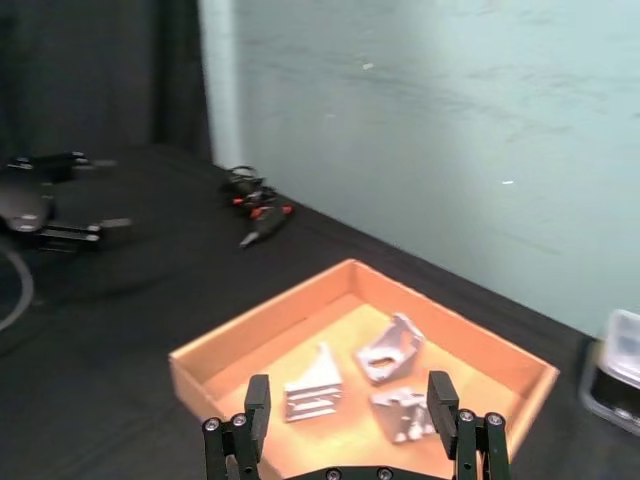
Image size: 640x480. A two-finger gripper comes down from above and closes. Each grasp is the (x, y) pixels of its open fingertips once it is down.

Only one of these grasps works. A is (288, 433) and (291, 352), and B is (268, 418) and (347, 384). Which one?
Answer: B

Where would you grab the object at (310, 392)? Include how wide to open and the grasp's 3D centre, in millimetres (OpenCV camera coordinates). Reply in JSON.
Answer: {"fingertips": [[288, 377], [355, 423]], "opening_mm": 62, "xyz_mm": [1, 116, 287]}

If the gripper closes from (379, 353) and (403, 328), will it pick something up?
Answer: Yes

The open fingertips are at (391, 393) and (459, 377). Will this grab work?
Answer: No

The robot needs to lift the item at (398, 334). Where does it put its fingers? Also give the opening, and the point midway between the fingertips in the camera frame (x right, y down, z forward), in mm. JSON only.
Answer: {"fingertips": [[383, 326], [412, 385]], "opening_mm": 66, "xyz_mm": [64, 94, 326]}

